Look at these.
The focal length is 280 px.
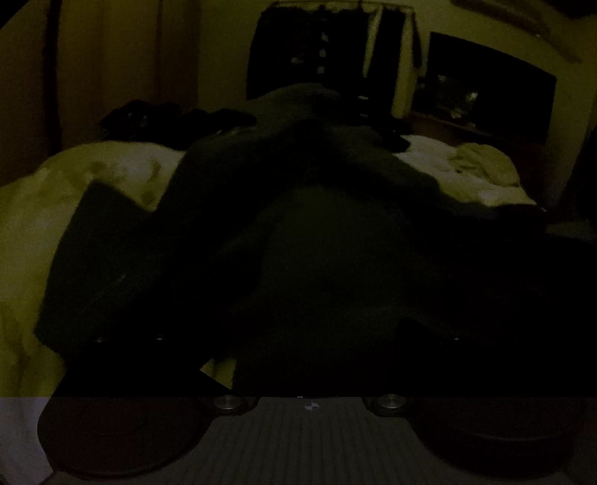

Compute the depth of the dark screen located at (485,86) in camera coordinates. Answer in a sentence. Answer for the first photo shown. By my estimate, the dark screen located at (485,86) is 143 cm from the camera.
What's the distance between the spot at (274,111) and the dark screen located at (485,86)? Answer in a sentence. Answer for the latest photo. The straight-line distance between the spot at (274,111) and the dark screen located at (485,86) is 181 cm.
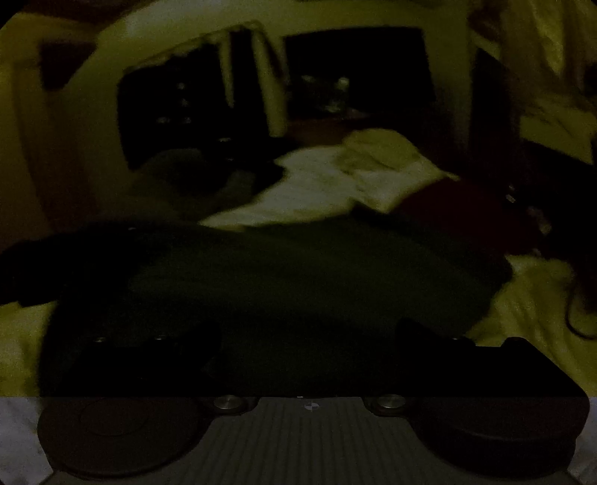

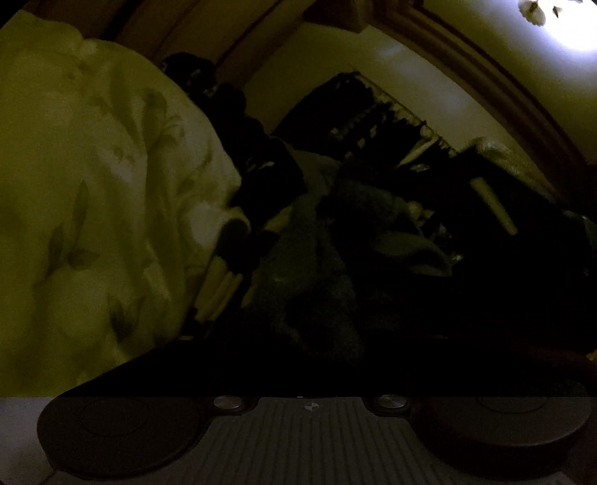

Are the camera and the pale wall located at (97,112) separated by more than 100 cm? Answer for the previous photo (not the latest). Yes
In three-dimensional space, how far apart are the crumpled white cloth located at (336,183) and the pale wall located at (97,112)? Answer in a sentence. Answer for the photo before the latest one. A string stretched from the crumpled white cloth located at (336,183) to the pale wall located at (97,112) would measure 246 cm.
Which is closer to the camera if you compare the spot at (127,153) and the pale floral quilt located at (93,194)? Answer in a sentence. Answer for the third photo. In the comparison between the spot at (127,153) and the pale floral quilt located at (93,194), the closer to the camera is the pale floral quilt located at (93,194).
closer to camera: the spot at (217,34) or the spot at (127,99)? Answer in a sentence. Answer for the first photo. Comparing how far the spot at (217,34) and the spot at (127,99) are from the camera, the nearer is the spot at (127,99).
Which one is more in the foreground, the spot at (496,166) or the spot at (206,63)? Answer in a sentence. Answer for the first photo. Between the spot at (496,166) and the spot at (206,63), the lens is nearest to the spot at (496,166).
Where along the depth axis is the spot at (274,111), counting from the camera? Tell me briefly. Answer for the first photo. The depth of the spot at (274,111) is 60 cm.
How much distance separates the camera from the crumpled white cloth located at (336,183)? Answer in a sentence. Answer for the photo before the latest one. The z-distance from the camera to the crumpled white cloth located at (336,183) is 75 cm.
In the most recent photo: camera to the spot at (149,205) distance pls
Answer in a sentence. The spot at (149,205) lies at roughly 17 cm from the camera.
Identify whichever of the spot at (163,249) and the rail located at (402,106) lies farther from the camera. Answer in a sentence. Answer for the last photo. Between the rail located at (402,106) and the spot at (163,249), the one that lies farther from the camera is the rail located at (402,106).
